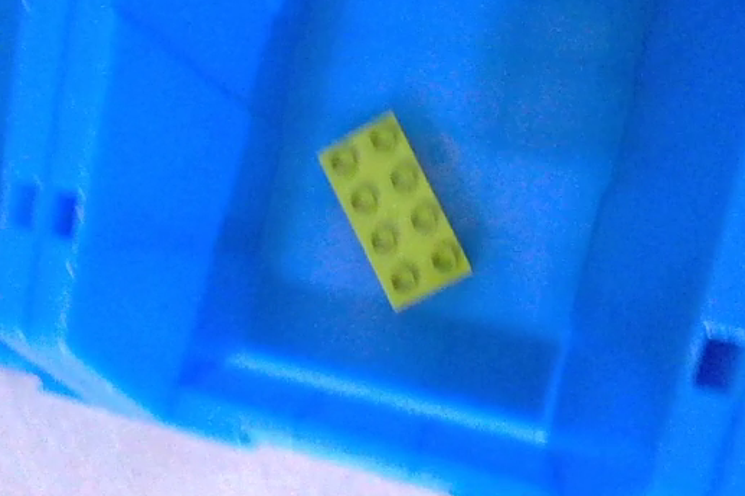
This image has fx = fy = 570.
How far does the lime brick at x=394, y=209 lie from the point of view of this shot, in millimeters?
204 millimeters
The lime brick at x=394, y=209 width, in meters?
0.031 meters
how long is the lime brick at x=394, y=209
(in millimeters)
66 millimeters
